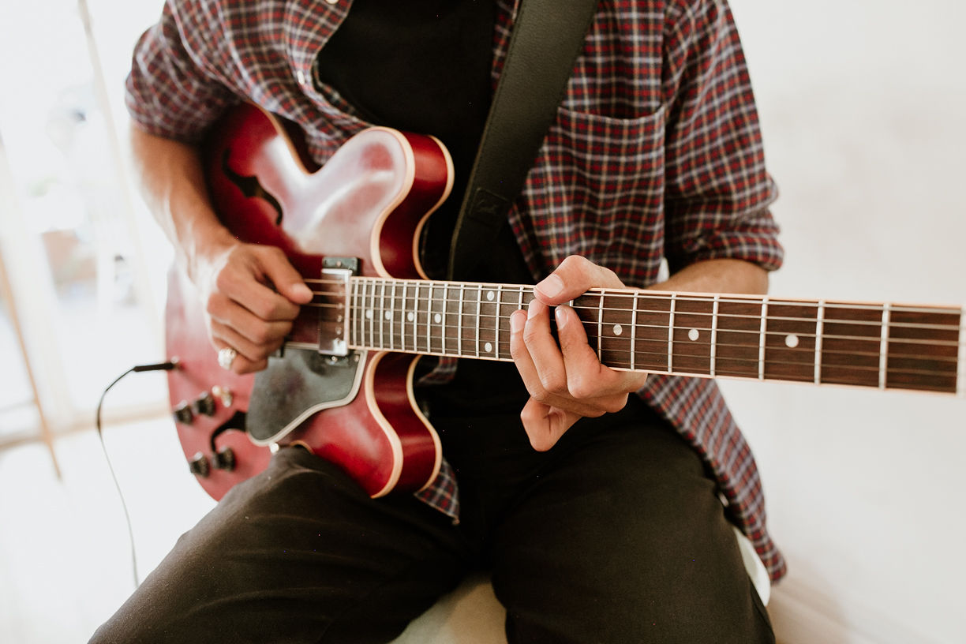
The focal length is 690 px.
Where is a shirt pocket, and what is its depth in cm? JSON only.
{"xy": [599, 191], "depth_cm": 54.2}
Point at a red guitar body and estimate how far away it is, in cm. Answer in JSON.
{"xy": [308, 236], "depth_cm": 59.0}
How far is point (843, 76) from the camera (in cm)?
62.5
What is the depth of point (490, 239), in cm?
53.5
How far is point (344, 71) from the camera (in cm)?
57.5
